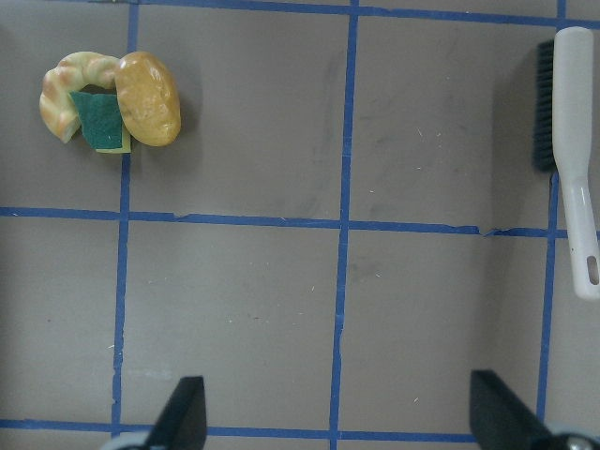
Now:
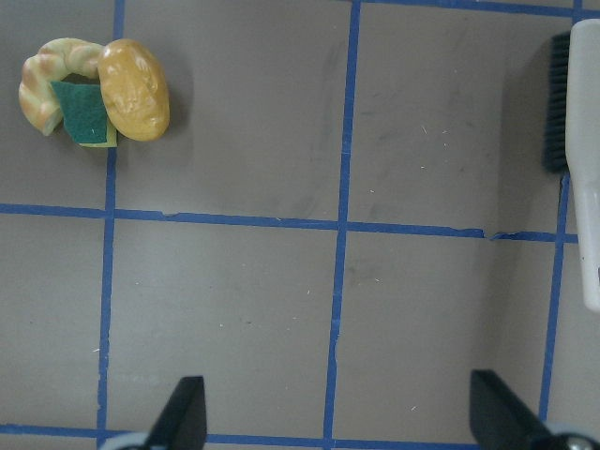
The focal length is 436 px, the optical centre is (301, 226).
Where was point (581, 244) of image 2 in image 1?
[570, 235]
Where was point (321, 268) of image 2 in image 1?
[324, 265]
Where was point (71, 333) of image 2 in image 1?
[87, 330]
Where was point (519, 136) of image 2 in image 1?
[510, 137]
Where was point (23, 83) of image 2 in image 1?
[44, 94]
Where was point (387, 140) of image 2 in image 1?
[385, 143]
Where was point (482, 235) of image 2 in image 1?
[477, 232]
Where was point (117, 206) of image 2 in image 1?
[131, 209]
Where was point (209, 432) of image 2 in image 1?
[216, 427]
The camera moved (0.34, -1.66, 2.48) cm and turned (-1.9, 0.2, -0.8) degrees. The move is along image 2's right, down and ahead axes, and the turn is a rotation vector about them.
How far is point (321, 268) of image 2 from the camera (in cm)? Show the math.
Match in image 1: (324, 265)
Lens distortion: small
Without the rotation = (324, 265) rotated by (1.9, -0.2, 0.8) degrees = (322, 251)
Disparity in y = 251 − 268 = -17 px
Pixels from centre = 251 − 226 = 25 px
Depth = (focal length × move down − pixels from centre × move ahead) ÷ disparity = (436 × (-1.66) − 25 × 2.48) ÷ (-17) = (-723.76 − 62) ÷ (-17) = -785.76 ÷ (-17) = 46.2 cm
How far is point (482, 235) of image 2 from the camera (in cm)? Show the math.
Match in image 1: (477, 232)
Lens distortion: small
Without the rotation = (477, 232) rotated by (1.9, -0.2, 0.8) degrees = (475, 220)
Disparity in y = 220 − 235 = -15 px
Pixels from centre = 220 − 226 = -6 px
Depth = (focal length × move down − pixels from centre × move ahead) ÷ disparity = (436 × (-1.66) − (-6) × 2.48) ÷ (-15) = (-723.76 − (-14.88)) ÷ (-15) = -708.88 ÷ (-15) = 47.3 cm
